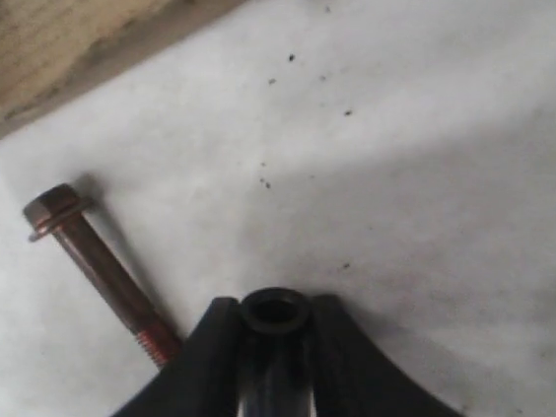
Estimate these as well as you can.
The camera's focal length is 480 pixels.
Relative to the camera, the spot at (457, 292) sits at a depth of 10.9 cm.
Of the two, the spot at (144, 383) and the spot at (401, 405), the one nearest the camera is the spot at (401, 405).
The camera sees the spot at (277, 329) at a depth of 10.5 cm.
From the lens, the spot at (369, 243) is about 11.4 cm away.
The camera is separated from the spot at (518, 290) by 10.3 cm.
